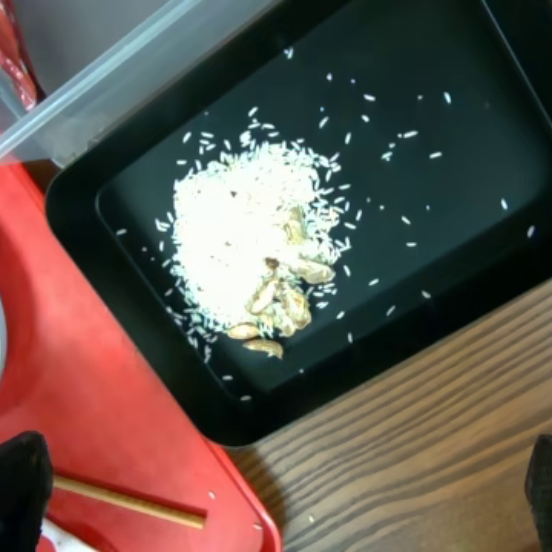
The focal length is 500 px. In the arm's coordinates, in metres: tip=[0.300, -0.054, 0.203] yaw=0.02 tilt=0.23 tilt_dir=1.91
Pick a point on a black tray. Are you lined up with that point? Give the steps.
Black tray: at (526, 137)
Going straight down, the gripper lands at: (314, 260)
Error right in the image ≈ 0.115 m
Error up in the image ≈ 0.072 m
Image right, in the arm's axes = (cos(yaw), sin(yaw)) = (cos(0.02), sin(0.02)) = (1.000, 0.020)
Image up, in the arm's axes = (-sin(yaw), cos(yaw)) = (-0.020, 1.000)
Move = error right × image right + error up × image up = 0.115 × (1.000, 0.020) + 0.072 × (-0.020, 1.000) = (0.114, 0.074) m
Goal = tip + move = (0.300, -0.054) + (0.114, 0.074) = (0.414, 0.020) m
Distance to move = √(0.114² + 0.074²) = 0.136 m
Lined up (within 0.02 m)? 0.136 ≥ 0.02, so no
